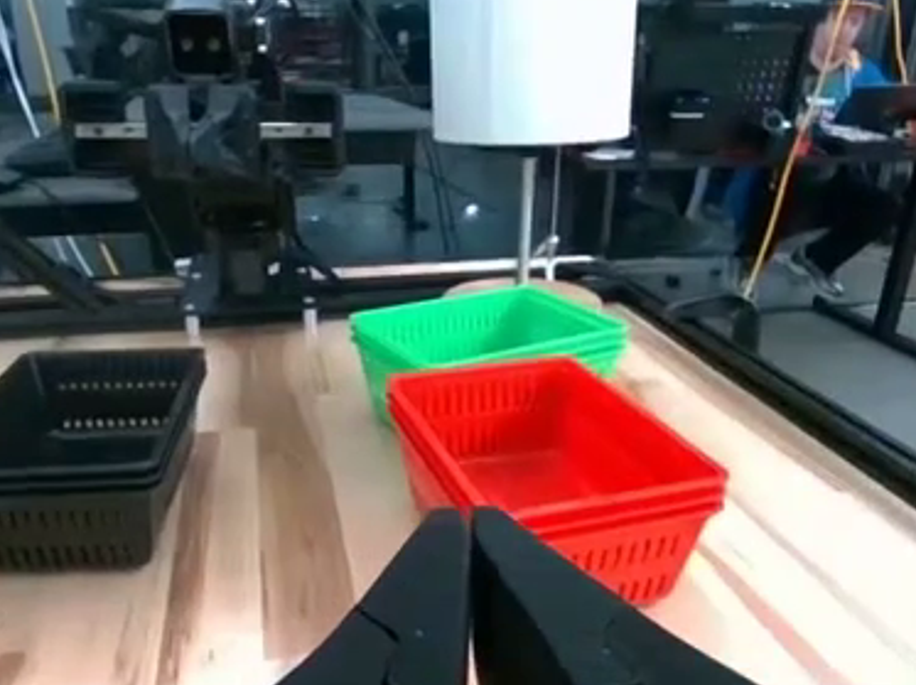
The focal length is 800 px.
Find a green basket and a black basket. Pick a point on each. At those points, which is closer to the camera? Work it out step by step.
Green basket: at (504, 325), depth ≈ 59.5 cm
Black basket: at (50, 472), depth ≈ 35.1 cm
Depths: 35.1 < 59.5
Answer: black basket
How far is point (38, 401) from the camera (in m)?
0.484
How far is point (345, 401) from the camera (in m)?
0.577
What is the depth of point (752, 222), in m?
3.071
